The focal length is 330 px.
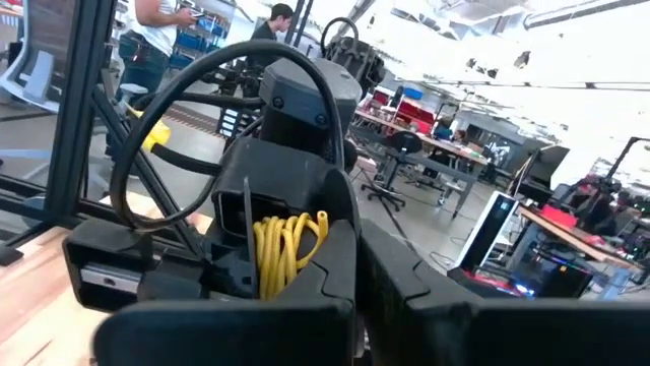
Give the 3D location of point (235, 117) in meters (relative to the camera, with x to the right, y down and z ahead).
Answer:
(-0.561, -0.404, 2.071)

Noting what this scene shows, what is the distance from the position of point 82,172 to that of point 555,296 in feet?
11.90

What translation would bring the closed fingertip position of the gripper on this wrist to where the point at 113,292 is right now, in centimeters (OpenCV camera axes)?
(-11.5, 3.7, 5.2)

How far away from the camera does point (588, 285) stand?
9.331 ft

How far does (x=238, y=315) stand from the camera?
0.03 meters

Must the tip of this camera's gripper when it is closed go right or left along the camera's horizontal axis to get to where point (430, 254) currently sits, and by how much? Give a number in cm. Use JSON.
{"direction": "right", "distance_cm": 111.3}

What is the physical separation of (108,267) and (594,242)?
3678 mm

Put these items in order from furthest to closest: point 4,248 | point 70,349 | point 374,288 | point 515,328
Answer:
point 4,248 → point 70,349 → point 374,288 → point 515,328

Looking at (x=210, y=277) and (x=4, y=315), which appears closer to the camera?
(x=210, y=277)

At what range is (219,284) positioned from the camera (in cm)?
15.3

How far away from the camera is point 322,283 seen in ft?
0.21

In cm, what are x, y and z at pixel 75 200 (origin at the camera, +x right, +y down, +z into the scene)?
(-41.2, 3.3, 53.7)

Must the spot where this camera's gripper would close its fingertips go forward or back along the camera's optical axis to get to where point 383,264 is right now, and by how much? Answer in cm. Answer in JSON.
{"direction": "back", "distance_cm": 3.7}

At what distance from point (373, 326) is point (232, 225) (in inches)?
3.66

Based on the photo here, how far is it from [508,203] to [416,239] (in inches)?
56.06

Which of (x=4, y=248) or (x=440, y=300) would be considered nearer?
(x=440, y=300)

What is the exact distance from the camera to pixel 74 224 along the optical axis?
21.28 inches

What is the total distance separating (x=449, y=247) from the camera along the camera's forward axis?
12.506 ft

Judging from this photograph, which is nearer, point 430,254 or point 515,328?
point 515,328

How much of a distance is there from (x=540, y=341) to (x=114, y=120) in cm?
58.8

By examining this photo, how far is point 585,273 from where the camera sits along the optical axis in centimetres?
280.3

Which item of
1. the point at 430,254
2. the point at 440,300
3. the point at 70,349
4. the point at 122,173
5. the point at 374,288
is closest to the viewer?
the point at 440,300

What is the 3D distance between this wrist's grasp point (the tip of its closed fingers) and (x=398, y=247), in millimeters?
29

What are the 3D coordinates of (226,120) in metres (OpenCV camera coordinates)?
(-0.622, -0.390, 2.101)

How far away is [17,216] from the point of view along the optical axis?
537mm

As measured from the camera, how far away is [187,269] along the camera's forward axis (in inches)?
6.01

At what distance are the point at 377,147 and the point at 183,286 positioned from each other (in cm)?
480.2
